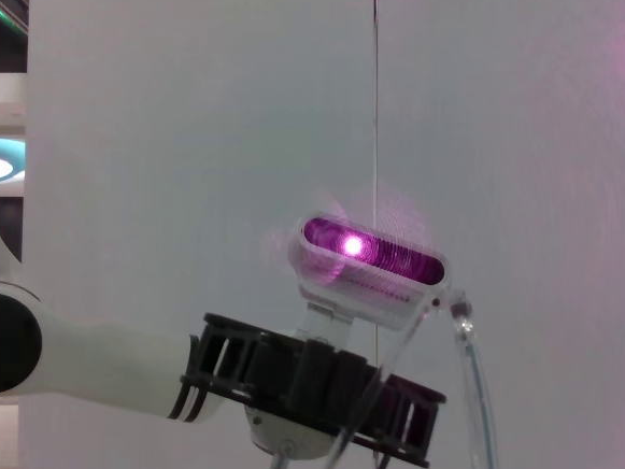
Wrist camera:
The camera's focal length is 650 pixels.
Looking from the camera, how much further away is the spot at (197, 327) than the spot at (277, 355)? Depth difference is 307 millimetres.
